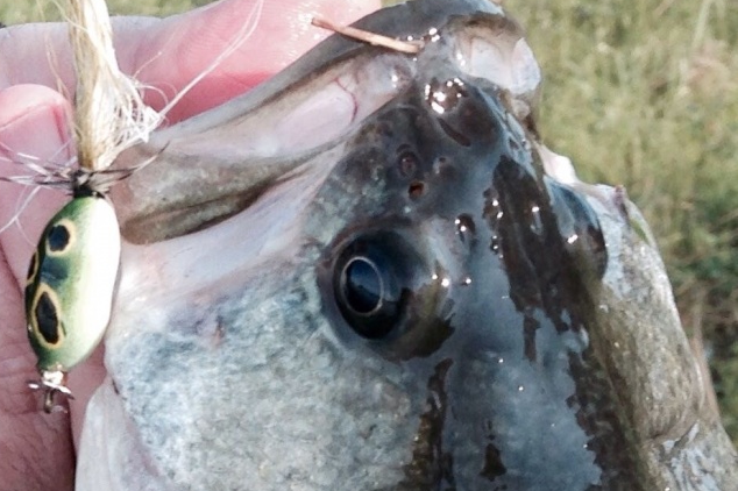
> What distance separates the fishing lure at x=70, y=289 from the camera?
About 350 mm.
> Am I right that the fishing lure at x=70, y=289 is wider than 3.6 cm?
No.
